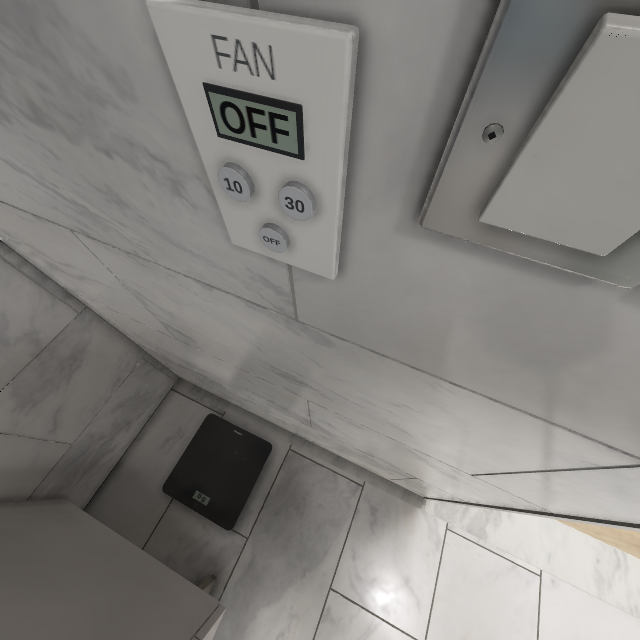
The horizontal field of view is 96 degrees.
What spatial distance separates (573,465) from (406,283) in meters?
0.279

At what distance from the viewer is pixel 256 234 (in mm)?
183

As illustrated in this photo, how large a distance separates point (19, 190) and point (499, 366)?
19.62 inches

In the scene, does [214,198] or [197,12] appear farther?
[214,198]

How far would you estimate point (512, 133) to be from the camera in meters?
0.087

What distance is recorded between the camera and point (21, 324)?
0.630m

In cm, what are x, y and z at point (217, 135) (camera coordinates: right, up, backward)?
(-4.8, 8.6, -13.3)

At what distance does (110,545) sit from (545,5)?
3.893 ft

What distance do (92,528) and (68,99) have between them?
1.110 metres

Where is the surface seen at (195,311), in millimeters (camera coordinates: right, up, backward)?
(-172, 12, -394)

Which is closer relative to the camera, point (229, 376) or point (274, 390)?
point (274, 390)

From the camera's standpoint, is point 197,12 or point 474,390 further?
point 474,390

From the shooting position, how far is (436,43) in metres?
0.085

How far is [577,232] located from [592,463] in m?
0.280

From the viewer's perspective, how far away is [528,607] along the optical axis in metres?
0.886

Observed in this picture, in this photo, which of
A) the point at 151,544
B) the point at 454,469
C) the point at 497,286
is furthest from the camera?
the point at 151,544

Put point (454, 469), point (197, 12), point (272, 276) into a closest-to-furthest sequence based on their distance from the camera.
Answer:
point (197, 12) < point (272, 276) < point (454, 469)

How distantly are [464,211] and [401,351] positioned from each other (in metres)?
0.148

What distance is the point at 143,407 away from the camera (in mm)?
1104

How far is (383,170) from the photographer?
12.3cm

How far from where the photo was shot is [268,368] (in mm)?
478

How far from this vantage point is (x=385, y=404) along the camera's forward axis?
372mm

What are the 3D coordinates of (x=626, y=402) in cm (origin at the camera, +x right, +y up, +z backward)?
(18.9, -5.1, -17.6)
